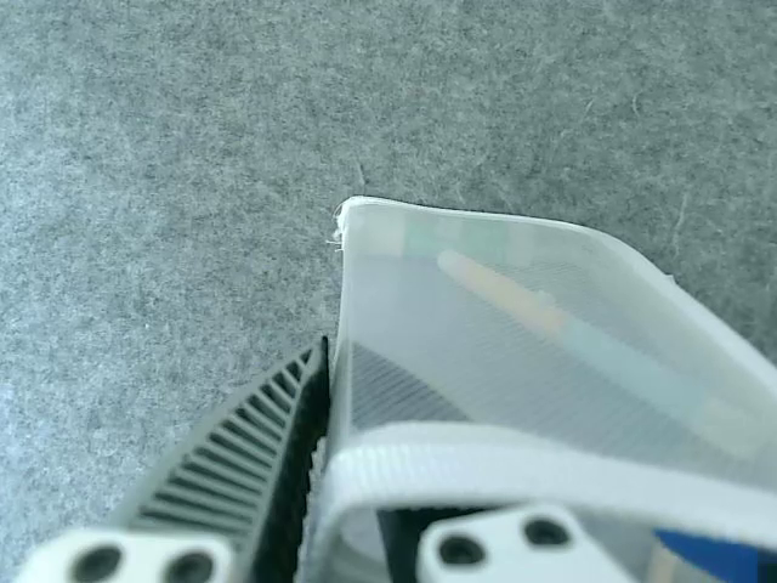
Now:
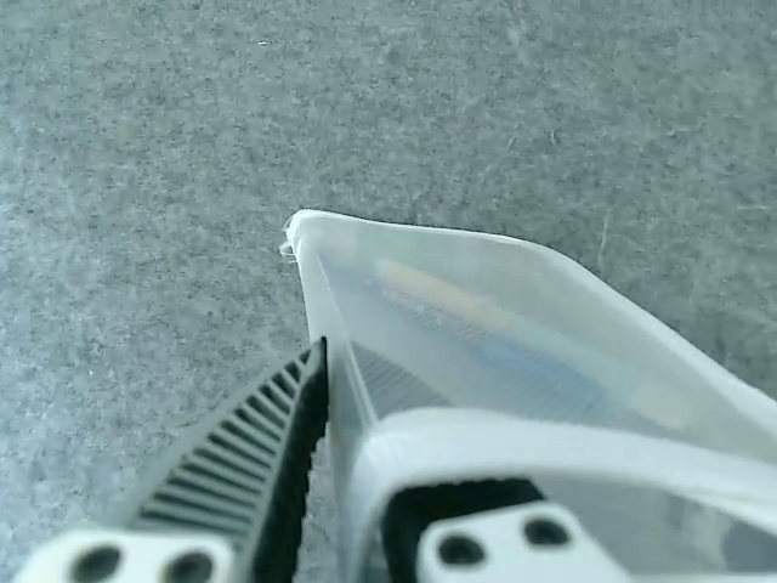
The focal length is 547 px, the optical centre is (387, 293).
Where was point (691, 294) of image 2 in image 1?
[769, 282]
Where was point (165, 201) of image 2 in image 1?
[223, 153]
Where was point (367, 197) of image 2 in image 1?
[431, 159]
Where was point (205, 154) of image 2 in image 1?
[265, 105]
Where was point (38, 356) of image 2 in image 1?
[95, 306]
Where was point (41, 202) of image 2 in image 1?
[98, 148]
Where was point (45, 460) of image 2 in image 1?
[101, 409]
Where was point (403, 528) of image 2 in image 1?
on the gripper
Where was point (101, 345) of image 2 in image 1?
[157, 299]
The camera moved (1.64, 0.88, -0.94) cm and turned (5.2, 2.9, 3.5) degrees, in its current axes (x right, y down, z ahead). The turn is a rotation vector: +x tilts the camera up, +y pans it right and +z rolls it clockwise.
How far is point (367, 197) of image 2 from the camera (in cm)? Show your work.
Match in image 1: (431, 159)
Lens distortion: small
Corrected for the turn = (431, 159) rotated by (-5.2, -2.9, -3.5) degrees = (396, 209)
Shift in x = 396 − 367 = 29 px
Pixels from centre = 396 − 387 = 9 px
Depth = (focal length × move right − pixels from centre × move ahead) ÷ shift = (547 × 1.64 − 9 × (-0.94)) ÷ 29 = (897.08 − (-8.46)) ÷ 29 = 905.54 ÷ 29 = 31.2 cm
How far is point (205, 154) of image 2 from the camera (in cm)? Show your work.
Match in image 1: (265, 105)
Lens distortion: small
Corrected for the turn = (265, 105) rotated by (-5.2, -2.9, -3.5) degrees = (229, 165)
Shift in x = 229 − 205 = 24 px
Pixels from centre = 229 − 387 = -158 px
Depth = (focal length × move right − pixels from centre × move ahead) ÷ shift = (547 × 1.64 − (-158) × (-0.94)) ÷ 24 = (897.08 − 148.52) ÷ 24 = 748.56 ÷ 24 = 31.2 cm
